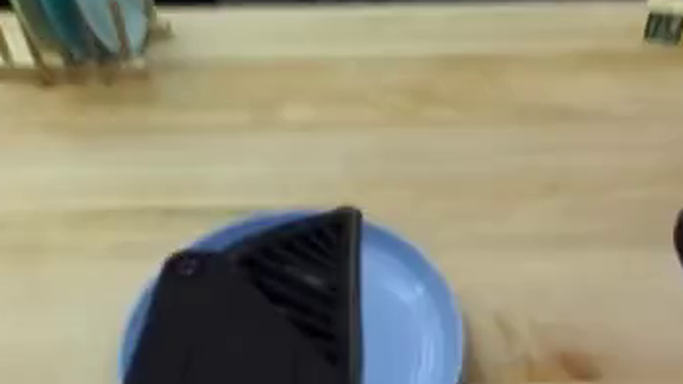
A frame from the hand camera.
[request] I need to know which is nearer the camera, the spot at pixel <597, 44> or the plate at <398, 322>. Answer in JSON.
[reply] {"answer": "plate at <398, 322>"}
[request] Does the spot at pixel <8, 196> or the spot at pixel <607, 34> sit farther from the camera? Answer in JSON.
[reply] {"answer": "spot at pixel <607, 34>"}
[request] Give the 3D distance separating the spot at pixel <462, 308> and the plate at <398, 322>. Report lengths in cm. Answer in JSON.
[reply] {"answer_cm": 4.2}
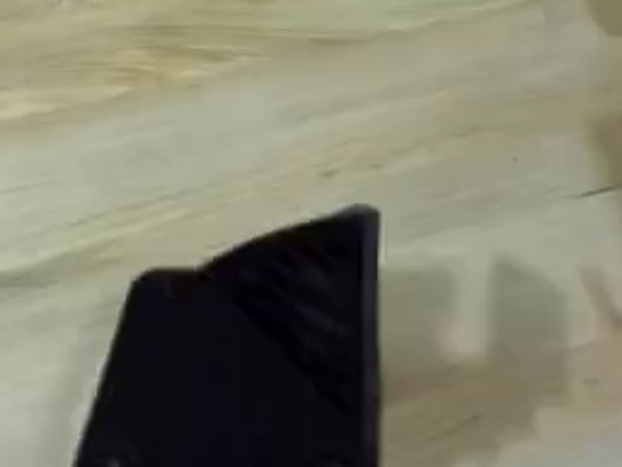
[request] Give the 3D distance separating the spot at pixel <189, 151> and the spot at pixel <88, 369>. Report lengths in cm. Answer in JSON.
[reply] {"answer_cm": 14.5}
